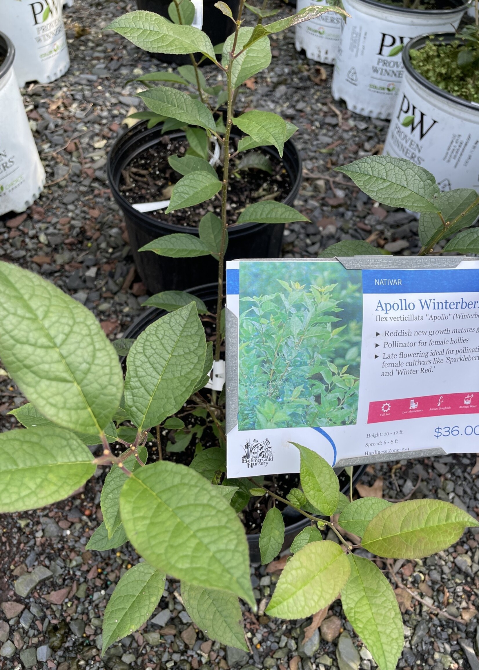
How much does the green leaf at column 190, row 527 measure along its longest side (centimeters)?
9.6 centimetres
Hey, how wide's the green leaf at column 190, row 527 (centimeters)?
5.6 centimetres
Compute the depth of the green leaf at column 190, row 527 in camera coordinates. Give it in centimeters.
41.9 centimetres
